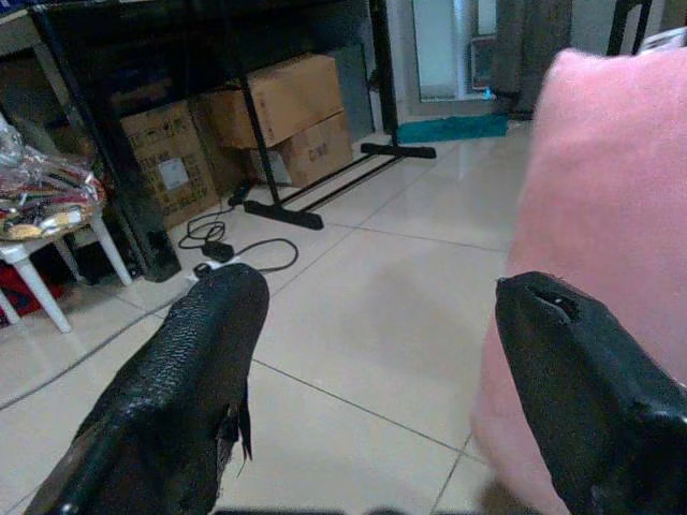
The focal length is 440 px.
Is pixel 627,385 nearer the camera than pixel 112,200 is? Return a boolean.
true
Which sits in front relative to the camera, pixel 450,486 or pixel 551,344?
pixel 551,344
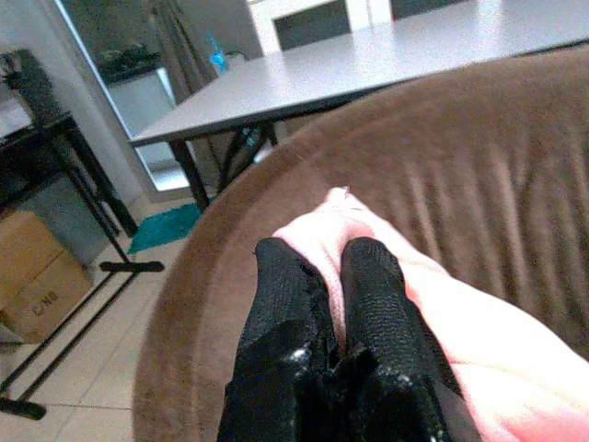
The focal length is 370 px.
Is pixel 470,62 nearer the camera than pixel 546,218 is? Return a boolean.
false
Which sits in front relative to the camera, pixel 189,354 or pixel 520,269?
pixel 189,354
